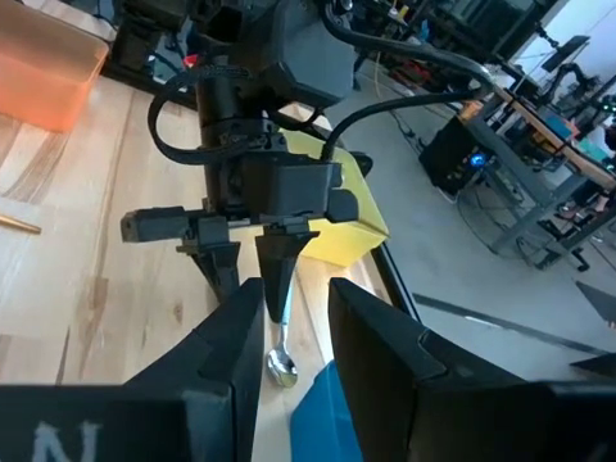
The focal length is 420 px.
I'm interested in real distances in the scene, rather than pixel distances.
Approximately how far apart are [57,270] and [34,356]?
76mm

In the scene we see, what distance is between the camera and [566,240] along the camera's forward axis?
333.4 cm

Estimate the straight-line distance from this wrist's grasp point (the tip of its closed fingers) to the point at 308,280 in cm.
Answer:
37.0

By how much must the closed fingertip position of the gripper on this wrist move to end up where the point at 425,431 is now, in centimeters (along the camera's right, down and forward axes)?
(1.8, 1.3, -4.6)

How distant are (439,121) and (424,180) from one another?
1.851m

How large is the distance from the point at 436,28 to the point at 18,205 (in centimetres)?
538.7

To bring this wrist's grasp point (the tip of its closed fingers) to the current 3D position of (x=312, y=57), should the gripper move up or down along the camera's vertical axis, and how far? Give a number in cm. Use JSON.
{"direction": "up", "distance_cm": 11.7}

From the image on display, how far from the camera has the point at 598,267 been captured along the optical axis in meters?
4.152

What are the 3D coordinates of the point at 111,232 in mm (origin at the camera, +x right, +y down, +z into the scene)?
(-182, 2, 369)

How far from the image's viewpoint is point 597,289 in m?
3.739

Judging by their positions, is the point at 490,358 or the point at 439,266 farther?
the point at 439,266

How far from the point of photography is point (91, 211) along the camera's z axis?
0.374 metres

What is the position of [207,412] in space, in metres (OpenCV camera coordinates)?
(-0.010, 0.018, 0.040)

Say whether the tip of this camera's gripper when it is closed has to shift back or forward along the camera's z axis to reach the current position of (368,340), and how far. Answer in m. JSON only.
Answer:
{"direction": "back", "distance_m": 0.026}

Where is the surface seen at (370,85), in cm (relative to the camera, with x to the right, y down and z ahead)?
(67.6, -161.7, 469.4)

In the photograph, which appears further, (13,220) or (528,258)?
(528,258)

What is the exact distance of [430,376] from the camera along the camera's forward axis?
0.064 meters

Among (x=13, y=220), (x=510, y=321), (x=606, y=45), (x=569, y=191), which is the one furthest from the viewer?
(x=606, y=45)

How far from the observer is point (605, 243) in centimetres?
489.7

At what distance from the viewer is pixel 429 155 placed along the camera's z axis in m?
3.744

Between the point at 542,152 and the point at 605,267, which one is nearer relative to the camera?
the point at 542,152

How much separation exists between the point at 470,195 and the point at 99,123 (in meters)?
3.634

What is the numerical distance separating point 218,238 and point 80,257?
0.458ft

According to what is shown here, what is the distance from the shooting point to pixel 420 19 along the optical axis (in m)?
4.817

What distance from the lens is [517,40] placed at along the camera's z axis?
472.4 cm

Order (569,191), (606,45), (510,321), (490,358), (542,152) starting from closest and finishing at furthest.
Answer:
(490,358) → (510,321) → (569,191) → (542,152) → (606,45)

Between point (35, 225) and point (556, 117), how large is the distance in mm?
3767
